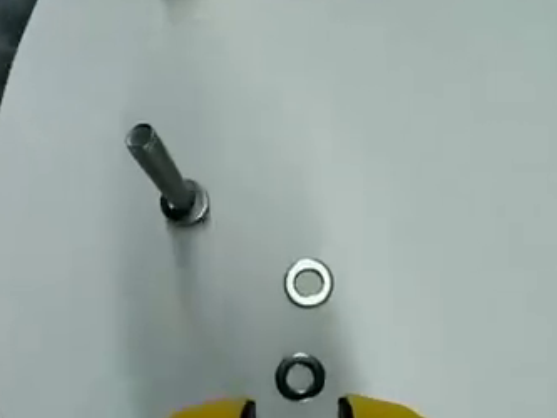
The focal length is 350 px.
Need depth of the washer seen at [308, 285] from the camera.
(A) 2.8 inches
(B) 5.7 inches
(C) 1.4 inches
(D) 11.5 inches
(B) 5.7 inches
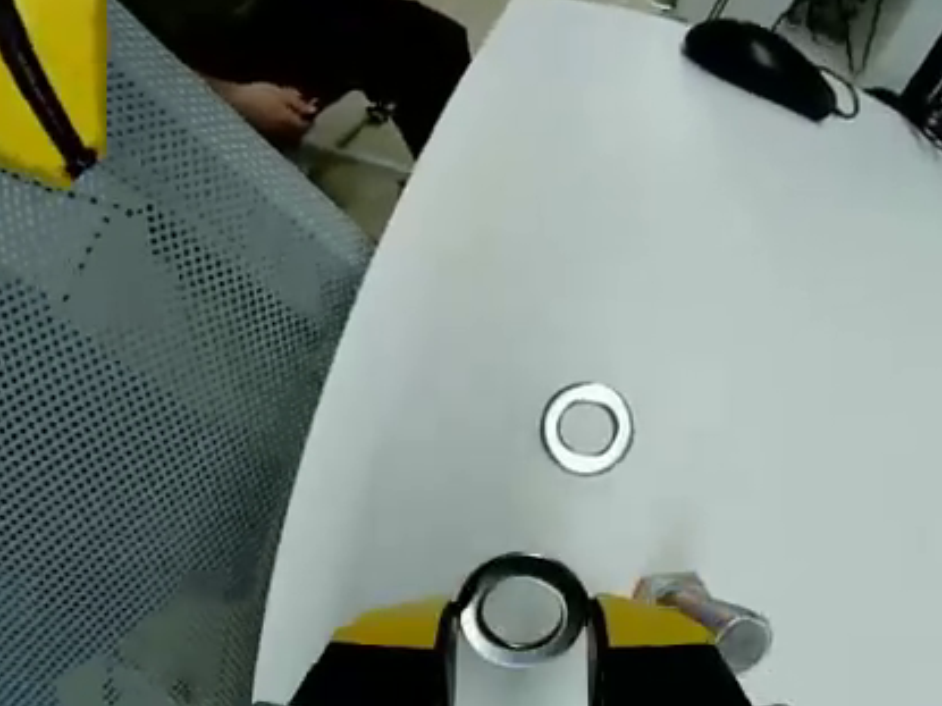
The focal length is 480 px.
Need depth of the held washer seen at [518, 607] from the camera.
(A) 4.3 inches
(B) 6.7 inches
(B) 6.7 inches
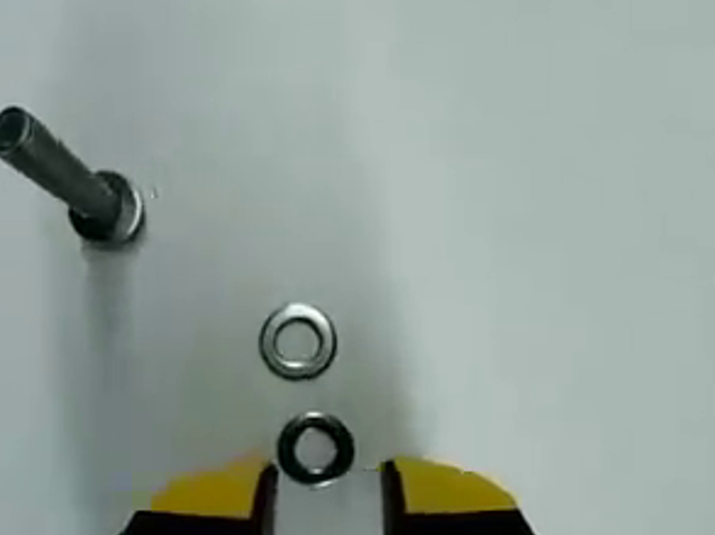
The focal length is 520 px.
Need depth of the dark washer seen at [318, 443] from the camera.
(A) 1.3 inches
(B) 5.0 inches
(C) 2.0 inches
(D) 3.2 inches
(B) 5.0 inches
